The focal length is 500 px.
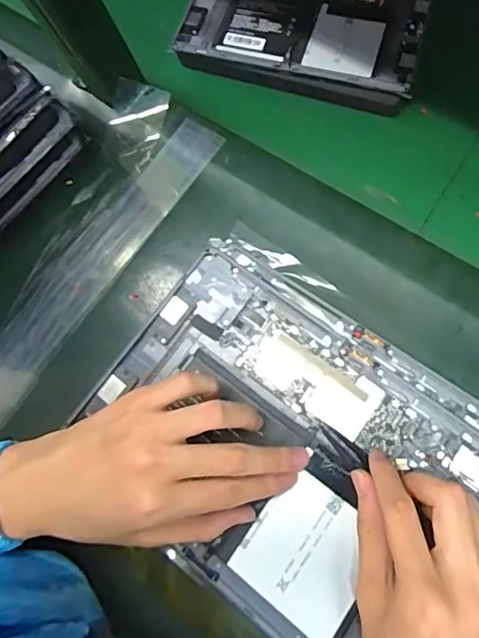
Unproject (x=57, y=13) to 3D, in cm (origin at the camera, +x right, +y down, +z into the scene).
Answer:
(-14.5, -25.4, 40.0)

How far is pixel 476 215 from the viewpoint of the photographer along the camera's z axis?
0.422m

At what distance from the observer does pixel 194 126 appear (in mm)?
492

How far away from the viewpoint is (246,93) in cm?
49.8

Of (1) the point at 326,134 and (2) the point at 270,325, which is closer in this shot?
(2) the point at 270,325

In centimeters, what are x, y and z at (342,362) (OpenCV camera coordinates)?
(7.5, 2.6, 34.1)

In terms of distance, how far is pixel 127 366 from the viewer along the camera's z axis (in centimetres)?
37.8

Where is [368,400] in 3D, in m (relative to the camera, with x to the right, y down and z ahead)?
(0.090, 0.050, 0.333)

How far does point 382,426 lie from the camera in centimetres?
32.9

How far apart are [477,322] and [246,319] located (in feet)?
0.656

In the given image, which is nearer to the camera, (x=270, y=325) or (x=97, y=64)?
(x=270, y=325)

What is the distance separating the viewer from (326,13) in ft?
1.545

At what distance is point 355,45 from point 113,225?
30.3 centimetres

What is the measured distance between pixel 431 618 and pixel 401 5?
1.711ft

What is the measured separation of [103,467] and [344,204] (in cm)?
28.9

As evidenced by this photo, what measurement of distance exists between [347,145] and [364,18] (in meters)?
0.145

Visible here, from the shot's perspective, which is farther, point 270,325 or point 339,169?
point 339,169

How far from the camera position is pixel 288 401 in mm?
347

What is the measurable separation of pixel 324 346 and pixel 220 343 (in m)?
0.074

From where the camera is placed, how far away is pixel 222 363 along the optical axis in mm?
363

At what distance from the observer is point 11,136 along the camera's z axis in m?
0.436
